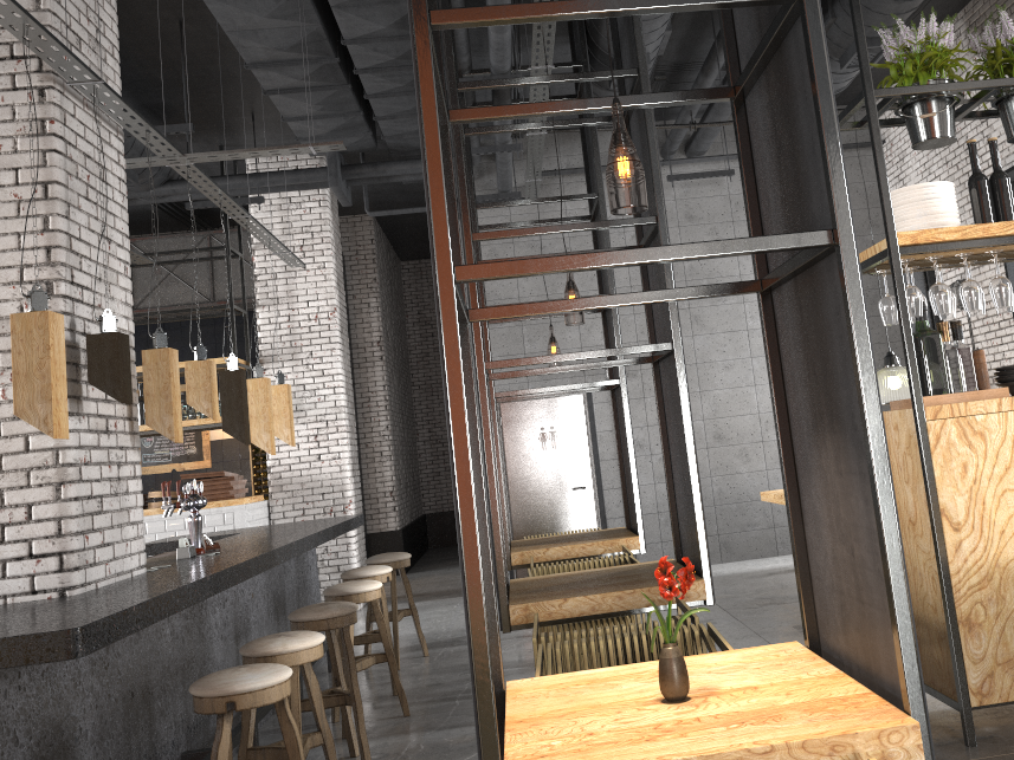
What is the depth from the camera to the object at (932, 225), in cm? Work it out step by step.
Opposite edges: (896, 228), (959, 221)
Real size across the line of sight ≈ 30.7 cm
Size in pixels = √((959 - 896)² + (228 - 221)²) = 63 px
Focal length ≈ 1050 px
Depth = focal length × real size / size in pixels = 1050 × 30.7 / 63 = 511.7 cm
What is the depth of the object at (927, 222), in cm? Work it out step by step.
Opposite edges: (894, 220), (959, 220)
Real size across the line of sight ≈ 31.5 cm
Size in pixels = 959 - 894 = 65 px
Depth = focal length × real size / size in pixels = 1050 × 31.5 / 65 = 508.8 cm
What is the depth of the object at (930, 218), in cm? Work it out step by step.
Opposite edges: (894, 220), (959, 219)
Real size across the line of sight ≈ 31.8 cm
Size in pixels = √((959 - 894)² + (220 - 219)²) = 65 px
Depth = focal length × real size / size in pixels = 1050 × 31.8 / 65 = 513.7 cm
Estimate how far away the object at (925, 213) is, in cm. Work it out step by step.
Opposite edges: (893, 215), (958, 212)
Real size across the line of sight ≈ 31.4 cm
Size in pixels = √((958 - 893)² + (215 - 212)²) = 65 px
Depth = focal length × real size / size in pixels = 1050 × 31.4 / 65 = 507.2 cm
